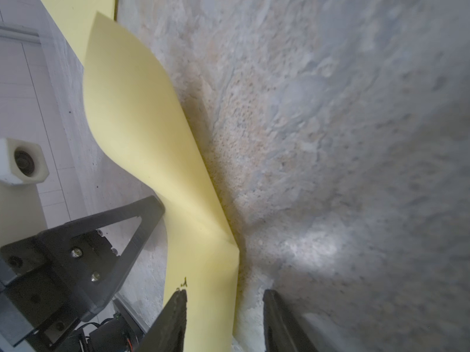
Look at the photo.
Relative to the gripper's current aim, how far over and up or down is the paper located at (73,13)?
12.7 cm to the left, 13.5 cm up.

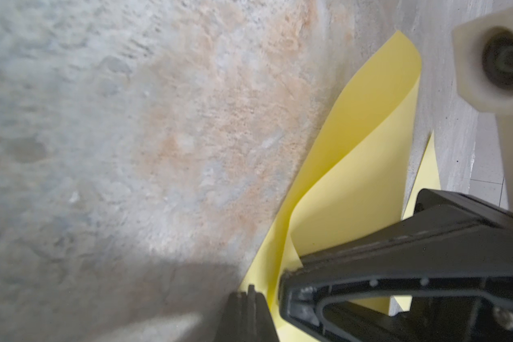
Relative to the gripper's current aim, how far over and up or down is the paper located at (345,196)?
4.1 cm to the right, 1.7 cm up.

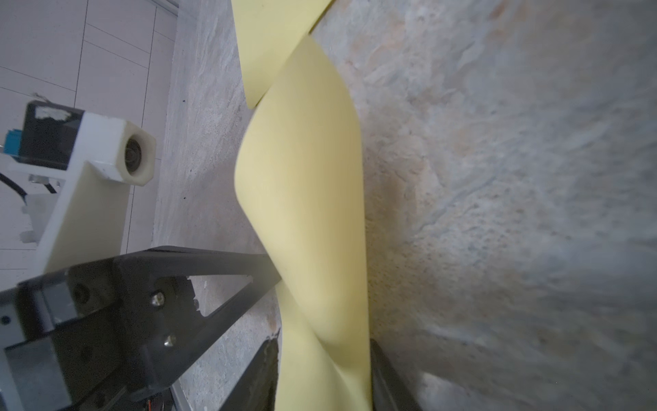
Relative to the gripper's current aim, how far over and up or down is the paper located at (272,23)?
3.3 cm to the left, 12.8 cm up.

